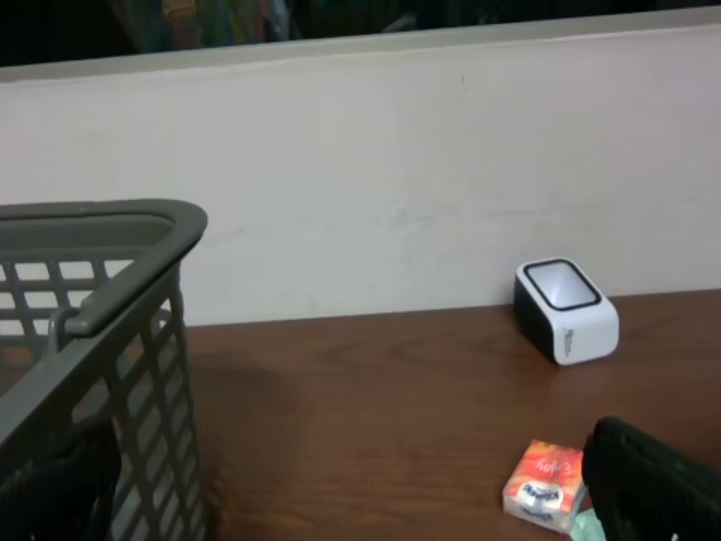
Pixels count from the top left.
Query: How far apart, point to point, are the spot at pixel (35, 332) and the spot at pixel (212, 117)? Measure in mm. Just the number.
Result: 348
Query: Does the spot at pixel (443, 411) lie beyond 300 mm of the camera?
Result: Yes.
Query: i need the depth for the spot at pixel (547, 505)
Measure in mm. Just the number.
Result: 385
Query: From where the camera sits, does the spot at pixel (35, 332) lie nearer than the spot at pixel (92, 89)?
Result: Yes.
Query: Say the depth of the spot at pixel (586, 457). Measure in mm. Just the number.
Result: 96
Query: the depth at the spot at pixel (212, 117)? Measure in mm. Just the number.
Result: 601
